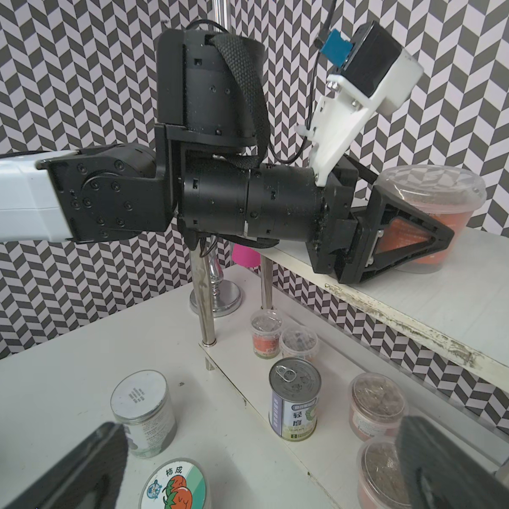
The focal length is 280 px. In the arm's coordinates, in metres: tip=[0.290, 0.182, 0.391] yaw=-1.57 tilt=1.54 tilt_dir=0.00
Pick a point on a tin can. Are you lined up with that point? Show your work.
Tin can: pixel (295, 380)
Spot straight below the gripper: below the image
Gap right in the image ≈ 0.068 m
Gap up in the image ≈ 0.225 m
Image right, in the arm's axes = (cos(yaw), sin(yaw)) = (cos(-1.57), sin(-1.57)) = (0.001, -1.000)
Image up, in the arm's axes = (-sin(yaw), cos(yaw)) = (1.000, 0.001)
Move = gap right × image right + gap up × image up = 0.068 × (0.001, -1.000) + 0.225 × (1.000, 0.001) = (0.225, -0.068) m
Goal = tip + move = (0.290, 0.182) + (0.225, -0.068) = (0.515, 0.114) m
Distance to move = √(0.225² + (-0.068)²) = 0.235 m
Lined up (within 0.02 m)? 0.235 ≥ 0.02, so no
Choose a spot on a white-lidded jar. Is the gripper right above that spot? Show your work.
White-lidded jar: pixel (377, 396)
Spot straight below the gripper: below the image
Gap right in the image ≈ 0.181 m
Gap up in the image ≈ 0.213 m
Image right, in the arm's axes = (cos(yaw), sin(yaw)) = (cos(-1.57), sin(-1.57)) = (0.001, -1.000)
Image up, in the arm's axes = (-sin(yaw), cos(yaw)) = (1.000, 0.001)
Move = gap right × image right + gap up × image up = 0.181 × (0.001, -1.000) + 0.213 × (1.000, 0.001) = (0.213, -0.181) m
Goal = tip + move = (0.290, 0.182) + (0.213, -0.181) = (0.503, 0.001) m
Distance to move = √(0.213² + (-0.181)²) = 0.280 m
Lined up (within 0.02 m)? 0.280 ≥ 0.02, so no
